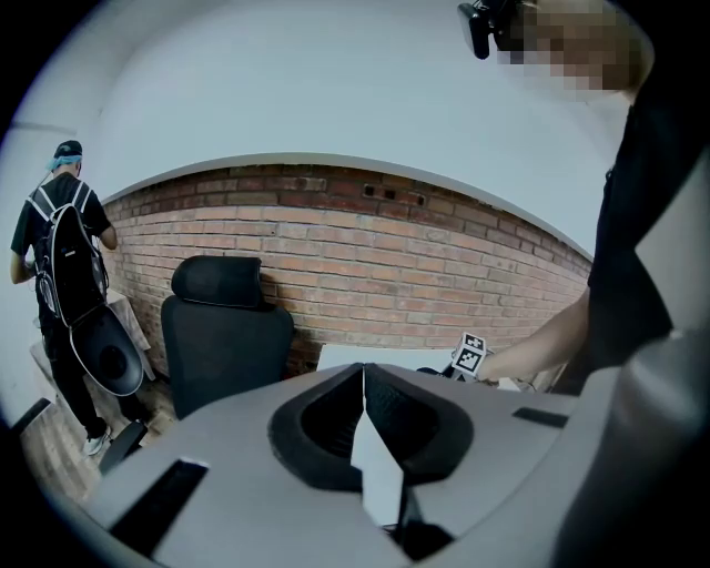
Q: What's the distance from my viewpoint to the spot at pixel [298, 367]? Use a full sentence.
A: The distance from the camera to the spot at pixel [298, 367] is 29.2 inches.
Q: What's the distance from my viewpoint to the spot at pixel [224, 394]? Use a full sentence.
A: The distance from the camera to the spot at pixel [224, 394] is 16.0 inches.
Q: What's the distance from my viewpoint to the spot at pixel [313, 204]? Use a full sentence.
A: The distance from the camera to the spot at pixel [313, 204] is 22.1 inches.
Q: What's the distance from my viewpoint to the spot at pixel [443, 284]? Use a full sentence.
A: The distance from the camera to the spot at pixel [443, 284] is 26.0 inches.
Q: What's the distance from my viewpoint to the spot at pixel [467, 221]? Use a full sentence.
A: The distance from the camera to the spot at pixel [467, 221] is 23.3 inches.
